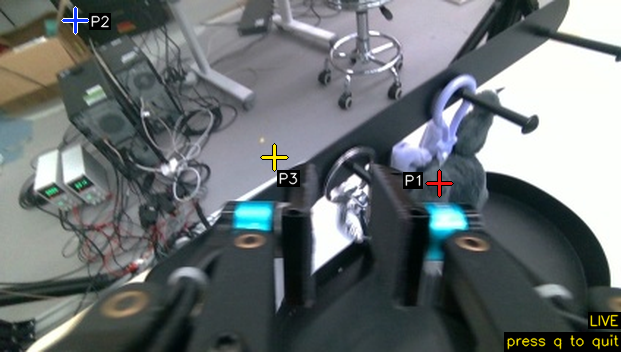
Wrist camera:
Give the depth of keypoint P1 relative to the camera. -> 0.17 m.
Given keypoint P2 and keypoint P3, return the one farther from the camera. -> Keypoint P2.
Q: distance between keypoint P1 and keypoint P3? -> 1.17 m.
